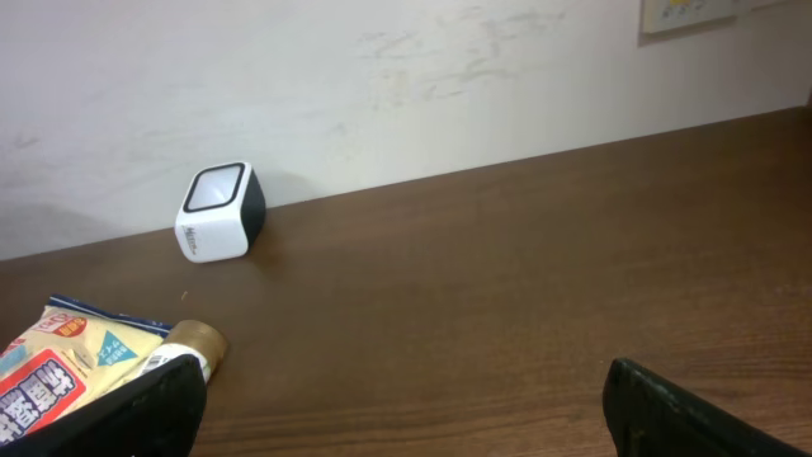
Measured at the fingertips, my distance to the red label near 41,389 is 322 mm.
